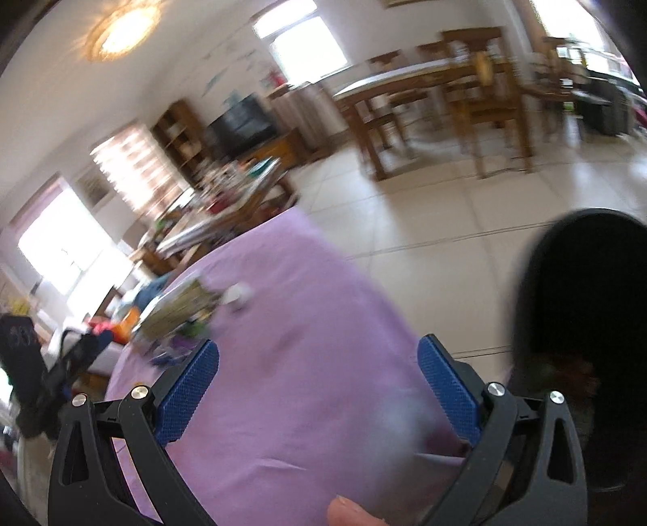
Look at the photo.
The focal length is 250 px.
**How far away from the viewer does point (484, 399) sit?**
The camera is 6.0 cm from point (484, 399).

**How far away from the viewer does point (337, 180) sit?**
The camera is 224.7 cm from point (337, 180).

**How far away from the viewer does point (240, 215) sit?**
The camera is 172.0 cm from point (240, 215).

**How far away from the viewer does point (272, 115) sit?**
The camera is 279.7 cm from point (272, 115).

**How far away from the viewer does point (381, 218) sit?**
The camera is 152.1 cm from point (381, 218).

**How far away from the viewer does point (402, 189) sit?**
The camera is 163.3 cm from point (402, 189).

